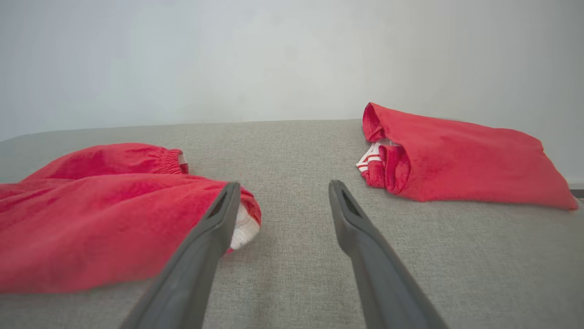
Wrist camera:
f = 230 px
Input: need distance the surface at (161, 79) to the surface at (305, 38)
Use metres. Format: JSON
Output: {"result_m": 0.361}
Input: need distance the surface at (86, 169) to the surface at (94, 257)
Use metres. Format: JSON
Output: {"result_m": 0.151}
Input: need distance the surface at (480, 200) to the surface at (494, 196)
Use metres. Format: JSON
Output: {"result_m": 0.014}
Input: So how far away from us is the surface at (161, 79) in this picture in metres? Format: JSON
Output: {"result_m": 0.541}
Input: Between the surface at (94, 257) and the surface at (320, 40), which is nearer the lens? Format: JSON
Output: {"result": "surface at (94, 257)"}
